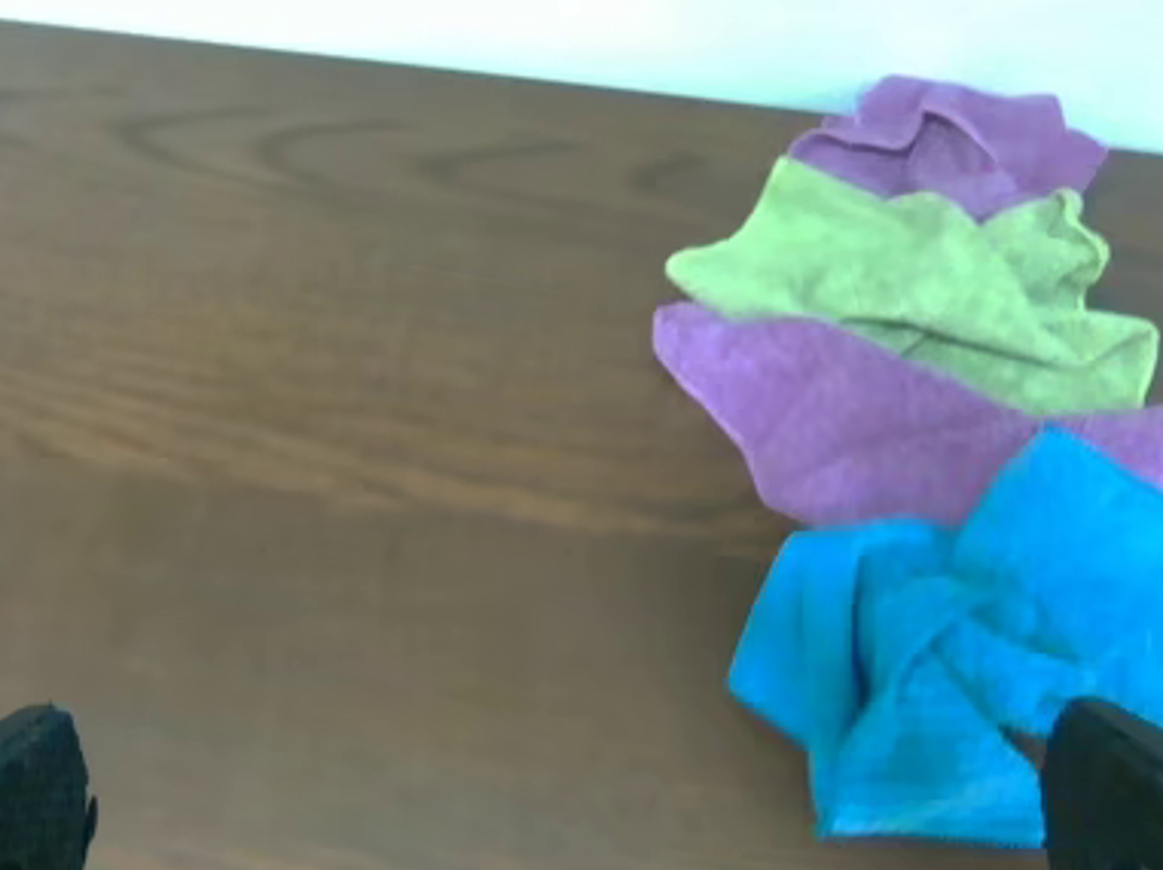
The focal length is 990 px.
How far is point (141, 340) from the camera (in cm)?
53.4
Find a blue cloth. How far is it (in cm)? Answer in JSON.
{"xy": [929, 636], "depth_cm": 36.7}
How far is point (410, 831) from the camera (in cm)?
39.1
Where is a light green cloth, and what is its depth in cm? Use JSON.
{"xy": [963, 288], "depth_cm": 50.0}
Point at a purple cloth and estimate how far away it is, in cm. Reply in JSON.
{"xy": [947, 141], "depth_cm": 58.6}
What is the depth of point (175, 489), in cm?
48.0
